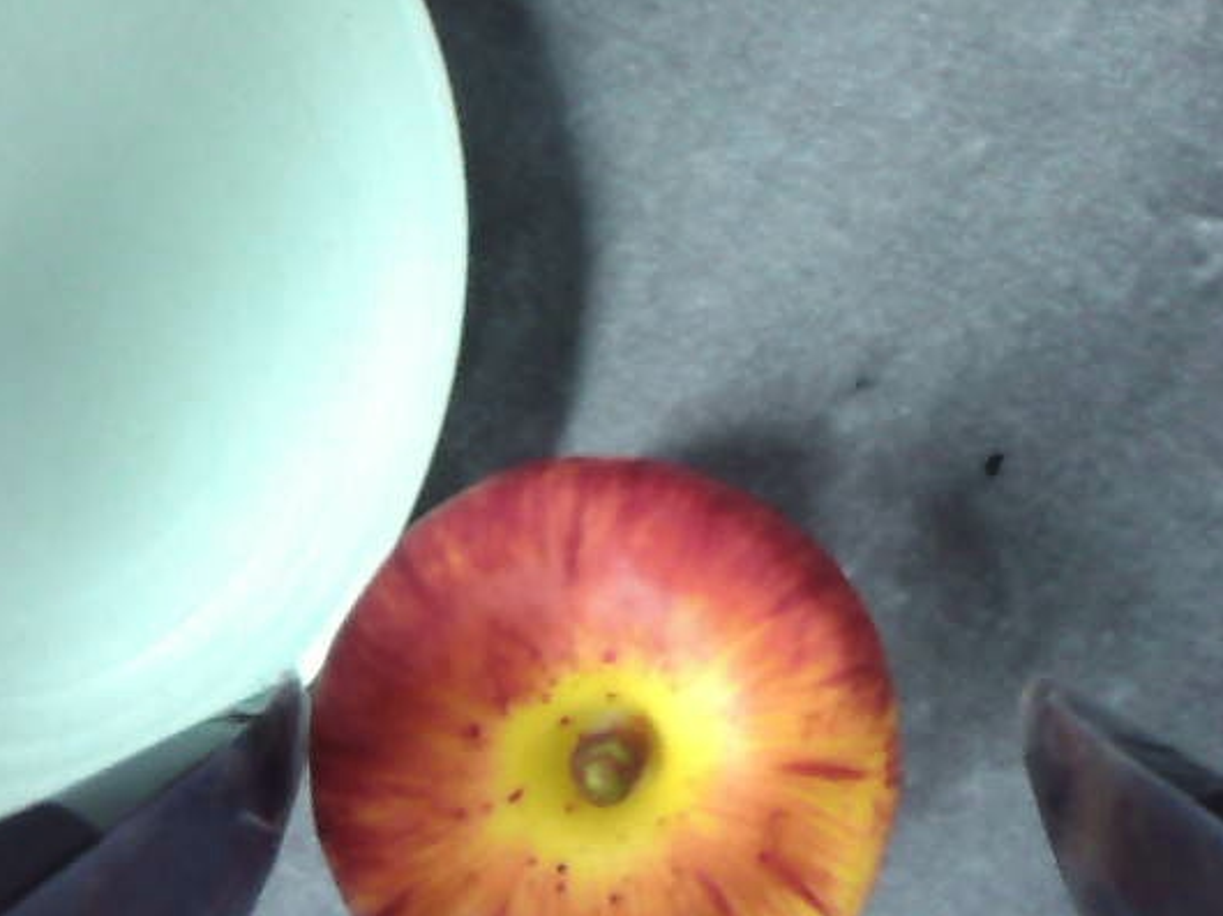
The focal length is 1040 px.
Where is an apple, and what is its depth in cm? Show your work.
Location: (603, 732)
Opposite edges: (318, 830), (887, 672)
Size in the image = √((887 - 318)² + (830 - 672)²) = 591 px
True size ≈ 6.4 cm
Depth = focal length × true size / size in the image = 1040 × 6.4 / 591 = 11.3 cm
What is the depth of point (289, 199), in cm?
18.4
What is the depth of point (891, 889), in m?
0.163
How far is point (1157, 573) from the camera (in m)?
0.161
